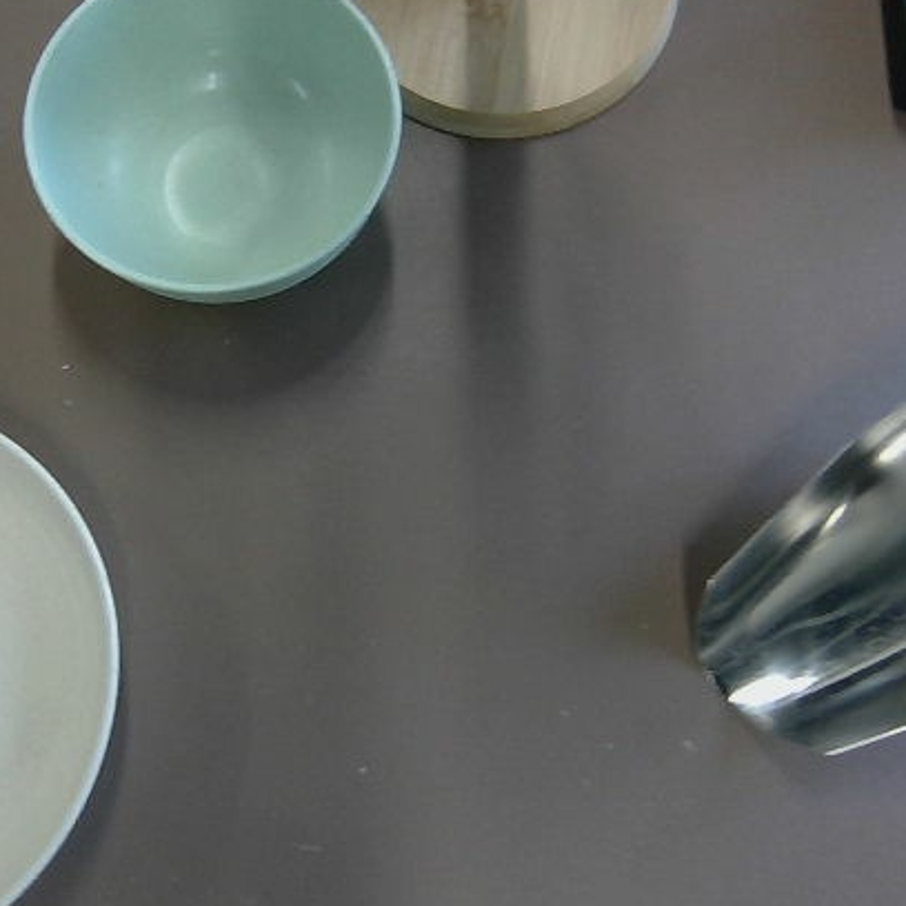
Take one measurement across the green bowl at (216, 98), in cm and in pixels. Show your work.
Physical size ≈ 13.3 cm
Opposite edges: (50, 42), (374, 204)
Size in the image = √((374 - 50)² + (204 - 42)²) = 362 px
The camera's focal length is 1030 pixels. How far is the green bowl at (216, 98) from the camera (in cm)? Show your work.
Distance = focal length × physical size / size in the image = 1030 × 13.3 / 362 = 37.8 cm
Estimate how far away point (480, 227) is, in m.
0.41
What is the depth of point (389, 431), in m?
0.39
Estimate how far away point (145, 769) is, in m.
0.37
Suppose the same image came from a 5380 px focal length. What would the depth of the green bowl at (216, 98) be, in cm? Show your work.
Distance = focal length × physical size / size in the image = 5380 × 13.3 / 362 = 197.7 cm
